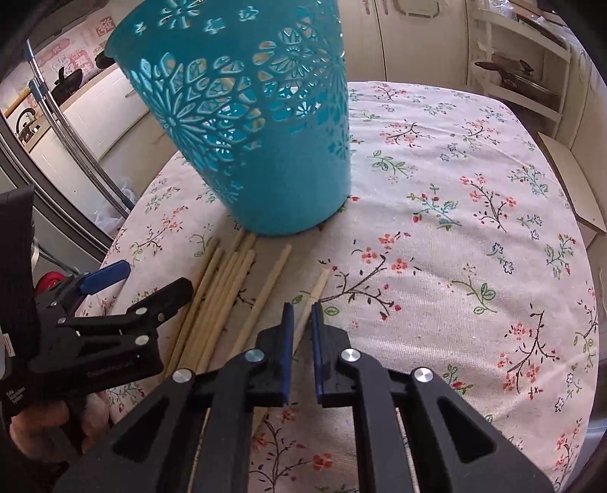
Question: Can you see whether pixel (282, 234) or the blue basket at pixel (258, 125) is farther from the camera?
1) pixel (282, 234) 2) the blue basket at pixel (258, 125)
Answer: 1

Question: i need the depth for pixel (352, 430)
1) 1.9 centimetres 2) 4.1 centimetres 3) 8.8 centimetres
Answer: 3

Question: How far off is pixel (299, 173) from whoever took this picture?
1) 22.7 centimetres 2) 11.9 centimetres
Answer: 2

